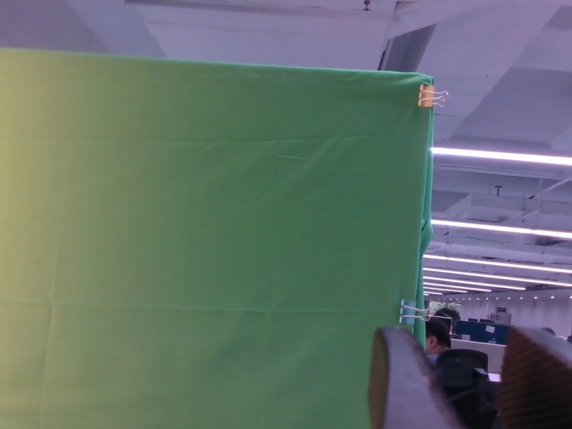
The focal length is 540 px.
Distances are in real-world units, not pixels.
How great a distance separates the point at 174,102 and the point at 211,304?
279 mm

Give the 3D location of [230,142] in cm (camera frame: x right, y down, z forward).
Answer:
(-7.6, -9.9, 73.4)

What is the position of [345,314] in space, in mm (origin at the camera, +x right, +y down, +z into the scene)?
(79, 133, 720)

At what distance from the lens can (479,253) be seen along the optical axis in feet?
22.538

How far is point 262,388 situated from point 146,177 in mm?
322

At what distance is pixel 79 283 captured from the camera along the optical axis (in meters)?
0.716

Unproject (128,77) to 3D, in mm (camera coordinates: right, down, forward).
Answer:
(-215, -189, 739)

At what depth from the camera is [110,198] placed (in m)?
0.727

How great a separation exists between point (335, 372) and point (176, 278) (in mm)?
245

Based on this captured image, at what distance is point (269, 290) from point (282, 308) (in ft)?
0.097

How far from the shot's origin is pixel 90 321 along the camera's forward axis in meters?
0.712

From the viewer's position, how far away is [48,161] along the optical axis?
0.730 metres

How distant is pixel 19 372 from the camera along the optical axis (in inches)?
27.76

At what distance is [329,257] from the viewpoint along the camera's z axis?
0.724 metres

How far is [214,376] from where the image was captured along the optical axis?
70.9 centimetres

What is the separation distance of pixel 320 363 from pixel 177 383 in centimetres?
19.1

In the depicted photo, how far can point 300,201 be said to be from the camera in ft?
2.388

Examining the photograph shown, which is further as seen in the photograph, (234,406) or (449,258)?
(449,258)

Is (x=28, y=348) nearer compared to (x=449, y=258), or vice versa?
(x=28, y=348)

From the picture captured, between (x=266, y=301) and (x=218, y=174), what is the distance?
184 mm

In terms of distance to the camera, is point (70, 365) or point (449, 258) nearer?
point (70, 365)
